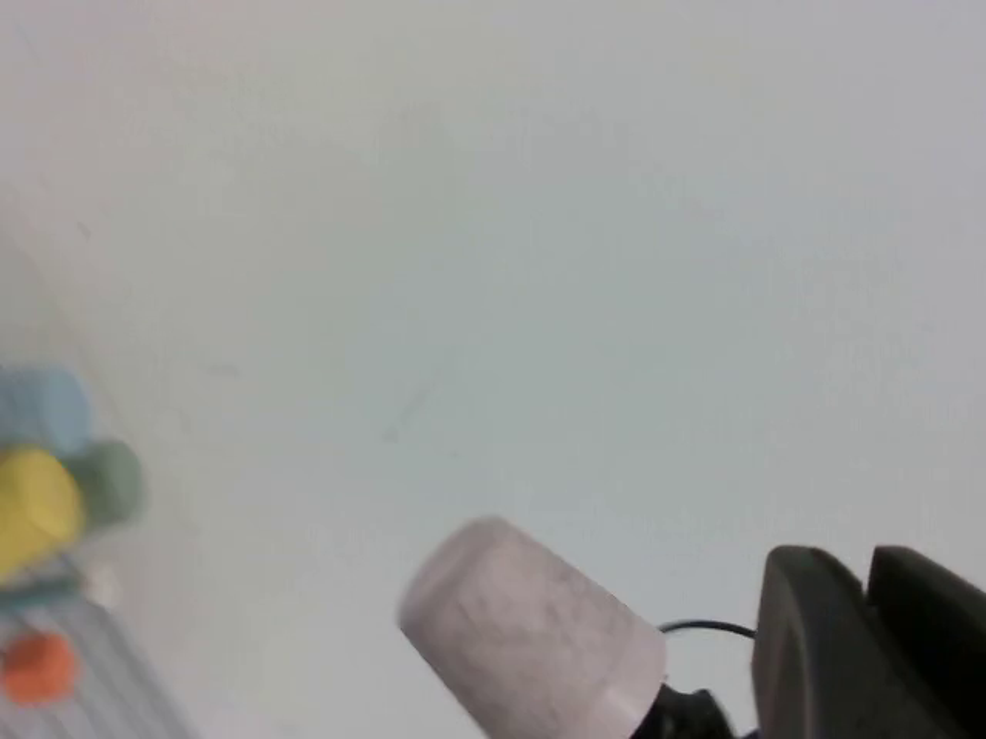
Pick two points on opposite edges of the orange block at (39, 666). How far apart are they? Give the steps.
True size ≈ 4.9 cm
Edges: (39, 633), (39, 702)
Size in the image = 702 − 633 = 69 px
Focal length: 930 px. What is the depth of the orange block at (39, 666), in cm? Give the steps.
Depth = focal length × true size / size in the image = 930 × 4.9 / 69 = 66.0 cm
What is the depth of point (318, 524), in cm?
76.8
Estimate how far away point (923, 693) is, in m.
0.081
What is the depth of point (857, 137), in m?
0.557
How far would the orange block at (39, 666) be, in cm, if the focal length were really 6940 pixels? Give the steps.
Depth = focal length × true size / size in the image = 6940 × 4.9 / 69 = 492.8 cm
